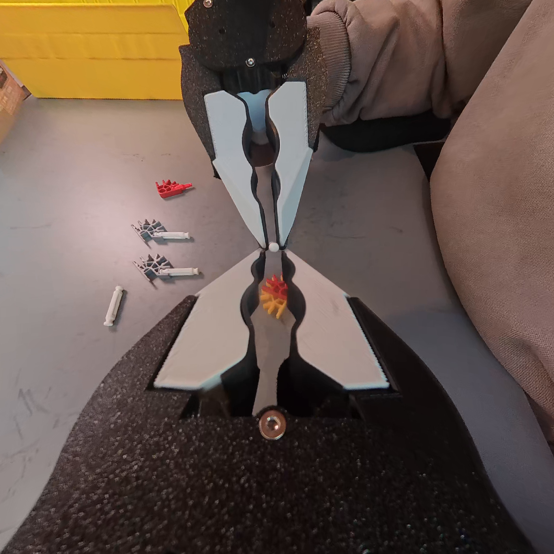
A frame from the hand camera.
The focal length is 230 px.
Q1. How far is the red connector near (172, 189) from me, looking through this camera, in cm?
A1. 25.5 centimeters.

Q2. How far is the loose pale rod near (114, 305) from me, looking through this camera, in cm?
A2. 18.7 centimeters.

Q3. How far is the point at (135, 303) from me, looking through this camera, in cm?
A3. 19.4 centimeters.

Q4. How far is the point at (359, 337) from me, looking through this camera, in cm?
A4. 7.9 centimeters.

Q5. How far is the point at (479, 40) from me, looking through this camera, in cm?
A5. 22.2 centimeters.

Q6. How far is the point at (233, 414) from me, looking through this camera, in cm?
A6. 15.2 centimeters.

